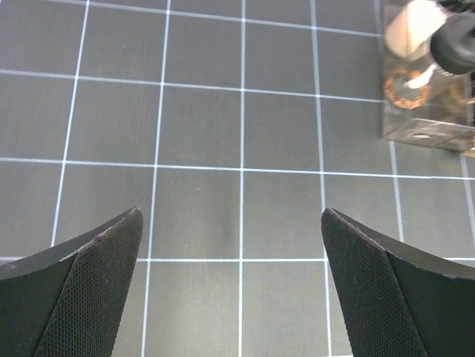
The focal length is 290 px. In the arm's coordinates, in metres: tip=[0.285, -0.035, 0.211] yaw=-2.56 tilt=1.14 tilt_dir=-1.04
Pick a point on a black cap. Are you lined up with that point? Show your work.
Black cap: at (453, 42)
Where the gripper would land if it went straight down: (211, 239)
Gap right in the picture: about 0.244 m
Gap up in the picture: about 0.198 m
Picture right, in the arm's axes = (cos(yaw), sin(yaw)) = (cos(-2.56), sin(-2.56)) = (-0.836, -0.549)
Picture up, in the arm's axes = (-sin(yaw), cos(yaw)) = (0.549, -0.836)
Move = gap right * picture right + gap up * picture up = 0.244 * (-0.836, -0.549) + 0.198 * (0.549, -0.836) = (-0.095, -0.299) m
Goal = tip + move = (0.285, -0.035) + (-0.095, -0.299) = (0.190, -0.334) m
Length of the move = sqrt((-0.095)^2 + (-0.299)^2) = 0.314 m
Lined up (within 0.02 m)? 0.314 >= 0.02, so no
